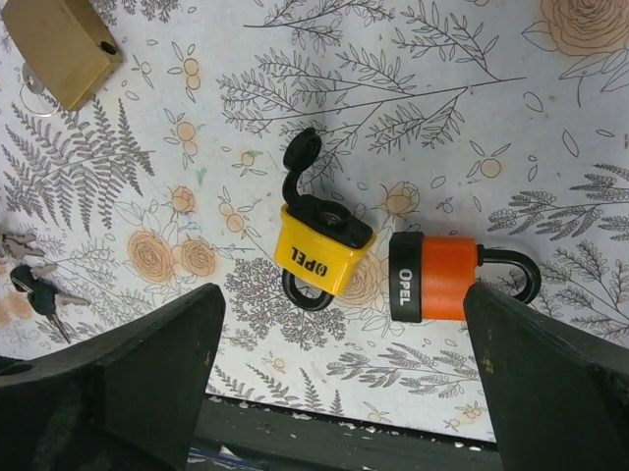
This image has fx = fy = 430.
**what's the forward distance to the brass padlock at pixel (62, 38) from the fingertips along the approach axis
I need it in mm. Digits only.**
155

**So is the brass padlock at pixel (62, 38) left of the fingers, or right of them?**
left

